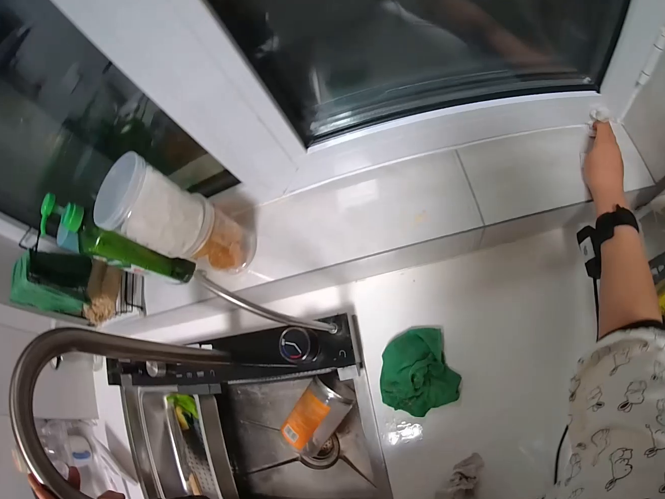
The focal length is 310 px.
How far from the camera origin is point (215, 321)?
0.52m

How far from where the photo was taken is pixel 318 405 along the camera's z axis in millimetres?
547

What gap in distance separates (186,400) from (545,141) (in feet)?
3.08

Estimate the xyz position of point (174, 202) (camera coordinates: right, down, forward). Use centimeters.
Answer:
(-17.9, -5.5, 31.5)

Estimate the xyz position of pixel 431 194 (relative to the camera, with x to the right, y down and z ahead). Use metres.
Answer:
(0.136, -0.078, 0.410)

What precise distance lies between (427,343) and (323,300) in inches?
7.31

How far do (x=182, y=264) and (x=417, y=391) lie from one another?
0.41m

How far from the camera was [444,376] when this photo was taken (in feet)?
1.28

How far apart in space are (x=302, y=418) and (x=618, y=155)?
27.94 inches

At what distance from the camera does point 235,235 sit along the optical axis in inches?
17.27

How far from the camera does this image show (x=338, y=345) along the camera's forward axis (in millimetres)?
434

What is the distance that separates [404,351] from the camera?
0.41 metres

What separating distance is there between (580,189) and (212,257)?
0.55 metres

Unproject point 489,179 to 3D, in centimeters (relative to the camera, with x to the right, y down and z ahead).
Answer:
(21.7, -10.2, 38.8)

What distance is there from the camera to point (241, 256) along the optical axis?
463mm

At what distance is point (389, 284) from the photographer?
1.573 feet

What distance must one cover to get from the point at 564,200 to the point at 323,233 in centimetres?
35.9

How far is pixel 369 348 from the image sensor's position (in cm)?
45.4
